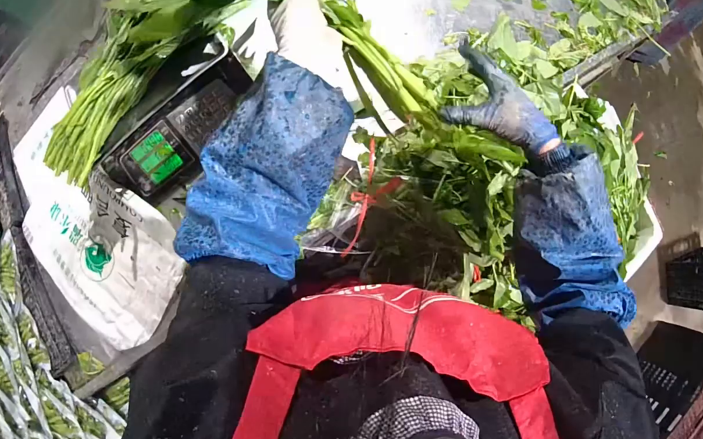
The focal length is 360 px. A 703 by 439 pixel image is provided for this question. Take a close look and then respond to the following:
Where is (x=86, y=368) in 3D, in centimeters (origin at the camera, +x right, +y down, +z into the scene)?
(-62.9, 34.6, 62.2)

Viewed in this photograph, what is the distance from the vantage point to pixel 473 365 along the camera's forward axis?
0.233 m

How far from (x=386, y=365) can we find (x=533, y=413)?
114 mm

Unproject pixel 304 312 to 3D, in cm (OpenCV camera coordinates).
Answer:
(-3.7, 7.5, 28.0)

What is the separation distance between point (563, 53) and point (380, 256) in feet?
1.998

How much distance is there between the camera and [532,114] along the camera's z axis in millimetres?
324

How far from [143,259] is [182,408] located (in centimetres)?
57.1

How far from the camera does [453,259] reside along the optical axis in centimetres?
62.3

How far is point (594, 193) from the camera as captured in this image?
301 millimetres

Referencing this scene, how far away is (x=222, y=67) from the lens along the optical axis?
1.839 feet

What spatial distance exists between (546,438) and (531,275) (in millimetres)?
280

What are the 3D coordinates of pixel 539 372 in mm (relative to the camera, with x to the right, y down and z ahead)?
(134, 104, 209)

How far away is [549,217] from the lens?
0.324 meters

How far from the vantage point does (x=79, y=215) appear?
647 millimetres

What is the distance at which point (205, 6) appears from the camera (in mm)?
268

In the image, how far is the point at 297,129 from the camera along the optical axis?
11.72 inches
